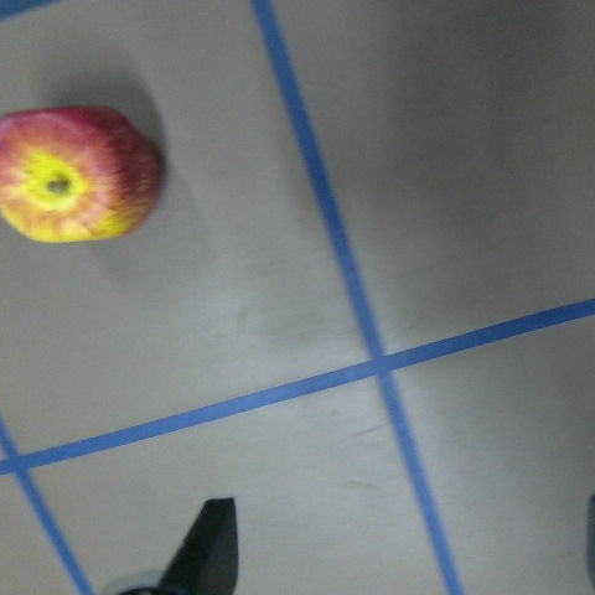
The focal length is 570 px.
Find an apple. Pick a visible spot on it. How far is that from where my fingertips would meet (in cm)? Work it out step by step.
Where the fingertips would meet: at (414, 505), depth: about 16.0 cm
Apple: at (73, 174), depth: about 25.2 cm
Ahead = object depth - fingertip depth = 25.2 - 16.0 = 9.2 cm
Right of the fingertips: about -14.3 cm
Down from the fingertips: about -11.3 cm
Distance = sqrt(ahead^2 + right^2 + down^2) = sqrt(9.2^2 + (-14.3)^2 + (-11.3)^2) = 20.4 cm
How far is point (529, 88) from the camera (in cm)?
30.4
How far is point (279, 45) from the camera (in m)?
0.296
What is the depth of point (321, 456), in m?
0.363
